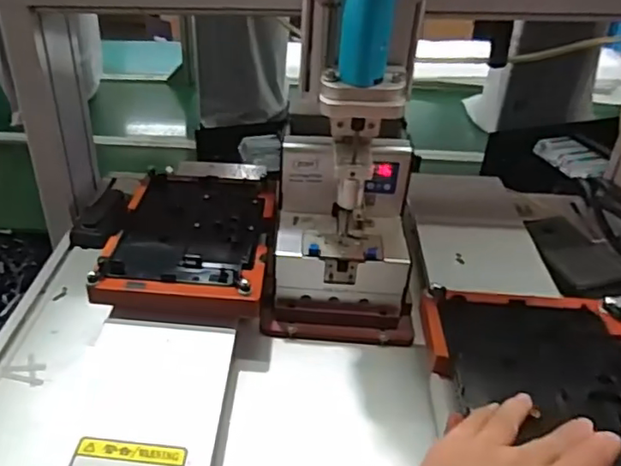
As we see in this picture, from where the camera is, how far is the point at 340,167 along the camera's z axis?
481mm

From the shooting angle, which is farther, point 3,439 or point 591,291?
point 591,291

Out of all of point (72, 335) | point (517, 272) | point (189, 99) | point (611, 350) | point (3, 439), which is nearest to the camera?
point (3, 439)

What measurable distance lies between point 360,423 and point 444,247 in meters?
0.229

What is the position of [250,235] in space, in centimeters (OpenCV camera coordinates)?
(-6.4, 0.2, 57.4)

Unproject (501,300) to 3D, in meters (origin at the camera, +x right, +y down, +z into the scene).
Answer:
(0.156, 0.057, 0.505)

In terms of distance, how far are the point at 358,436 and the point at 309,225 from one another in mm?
200

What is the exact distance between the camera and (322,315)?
0.549 metres

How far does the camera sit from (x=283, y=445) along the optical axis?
0.455 metres

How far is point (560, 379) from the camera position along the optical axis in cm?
45.2

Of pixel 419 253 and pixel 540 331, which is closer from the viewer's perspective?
pixel 540 331

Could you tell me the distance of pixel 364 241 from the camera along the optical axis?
1.784 ft

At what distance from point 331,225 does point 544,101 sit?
89.8cm

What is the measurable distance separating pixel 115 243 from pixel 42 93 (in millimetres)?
198

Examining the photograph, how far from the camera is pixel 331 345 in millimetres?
541

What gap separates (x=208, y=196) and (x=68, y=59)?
0.756ft

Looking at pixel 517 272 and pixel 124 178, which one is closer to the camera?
pixel 517 272

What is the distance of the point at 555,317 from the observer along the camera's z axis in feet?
1.642

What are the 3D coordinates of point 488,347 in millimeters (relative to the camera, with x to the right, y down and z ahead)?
(137, 90, 471)

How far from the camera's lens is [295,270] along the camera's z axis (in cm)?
52.9

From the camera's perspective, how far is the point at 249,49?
1243 mm

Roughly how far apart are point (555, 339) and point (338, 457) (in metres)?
0.196

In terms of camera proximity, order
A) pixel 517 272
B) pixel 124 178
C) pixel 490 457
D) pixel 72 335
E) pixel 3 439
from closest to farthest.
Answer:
pixel 490 457 → pixel 3 439 → pixel 72 335 → pixel 517 272 → pixel 124 178
